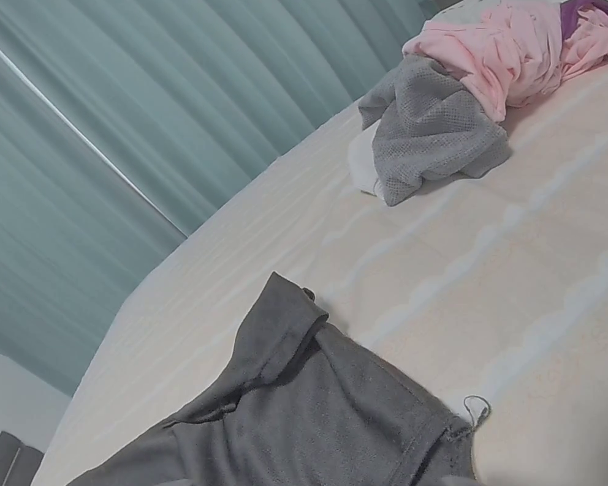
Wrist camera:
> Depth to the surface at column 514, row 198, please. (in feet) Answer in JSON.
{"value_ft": 0.7}
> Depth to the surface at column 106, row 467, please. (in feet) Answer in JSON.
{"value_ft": 0.9}
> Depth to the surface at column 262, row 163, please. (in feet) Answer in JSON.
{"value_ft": 4.8}
